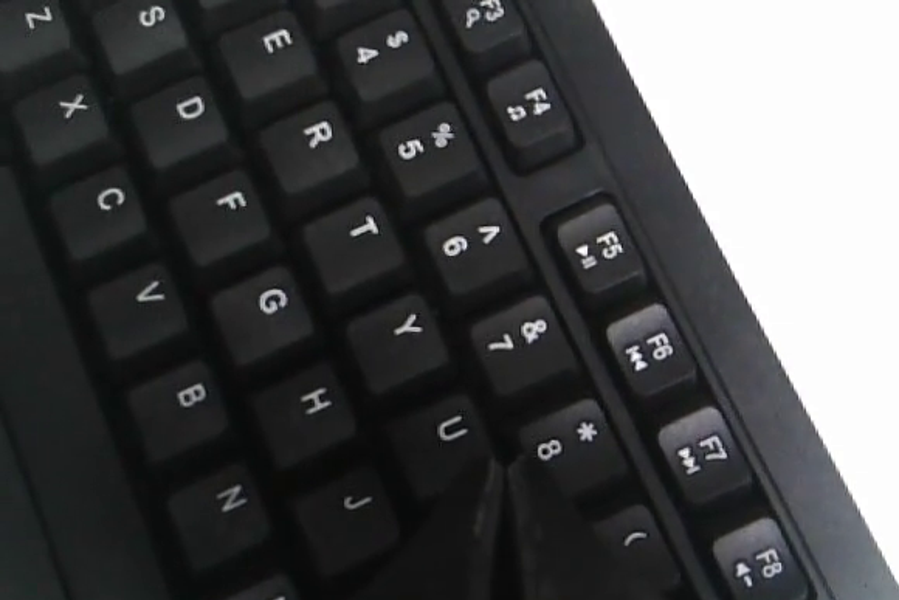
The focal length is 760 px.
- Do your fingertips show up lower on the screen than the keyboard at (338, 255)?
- Yes.
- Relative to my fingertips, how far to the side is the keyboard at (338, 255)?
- 2.8 centimeters left, more or less.
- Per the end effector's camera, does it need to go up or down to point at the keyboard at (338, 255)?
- Up, toward the keyboard at (338, 255).
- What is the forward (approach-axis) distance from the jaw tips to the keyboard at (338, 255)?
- Estimated 2.8 centimeters.
